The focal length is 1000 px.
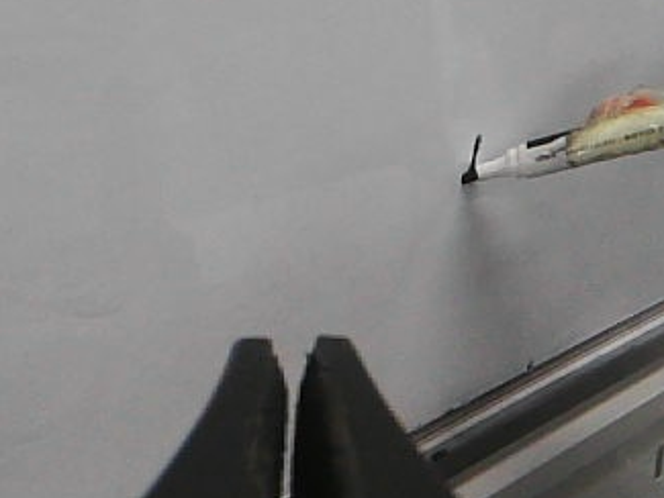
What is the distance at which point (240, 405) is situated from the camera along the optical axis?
9.6 centimetres

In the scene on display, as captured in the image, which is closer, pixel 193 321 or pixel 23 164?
pixel 23 164

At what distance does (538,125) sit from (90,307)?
0.207 meters

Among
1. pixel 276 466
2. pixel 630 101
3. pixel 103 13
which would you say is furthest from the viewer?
pixel 630 101

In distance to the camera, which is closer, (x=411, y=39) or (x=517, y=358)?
(x=411, y=39)

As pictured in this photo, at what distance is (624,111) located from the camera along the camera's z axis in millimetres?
389

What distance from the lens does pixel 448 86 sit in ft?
1.278

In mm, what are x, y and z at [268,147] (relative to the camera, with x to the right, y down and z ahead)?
(-22, -35, 348)

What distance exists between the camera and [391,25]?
0.362 metres

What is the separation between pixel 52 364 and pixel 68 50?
10.3cm

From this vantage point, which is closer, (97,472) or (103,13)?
(103,13)

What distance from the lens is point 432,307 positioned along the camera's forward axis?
0.428 metres

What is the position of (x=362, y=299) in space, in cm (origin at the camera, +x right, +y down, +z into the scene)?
(1.2, 1.9, 40.2)

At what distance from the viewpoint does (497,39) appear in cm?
39.7

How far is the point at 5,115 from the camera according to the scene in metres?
0.287

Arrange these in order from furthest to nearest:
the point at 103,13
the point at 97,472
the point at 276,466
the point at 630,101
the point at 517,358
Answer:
the point at 517,358 > the point at 630,101 > the point at 97,472 > the point at 103,13 > the point at 276,466

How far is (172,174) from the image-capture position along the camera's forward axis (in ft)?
1.077

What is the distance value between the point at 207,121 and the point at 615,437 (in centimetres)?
31.7

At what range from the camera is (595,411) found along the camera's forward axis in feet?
1.770

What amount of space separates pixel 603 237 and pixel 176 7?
26.1 centimetres

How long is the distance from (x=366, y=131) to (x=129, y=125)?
98 millimetres

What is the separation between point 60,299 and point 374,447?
0.810 ft

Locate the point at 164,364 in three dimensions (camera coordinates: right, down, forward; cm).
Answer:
(-5.8, 4.0, 35.5)
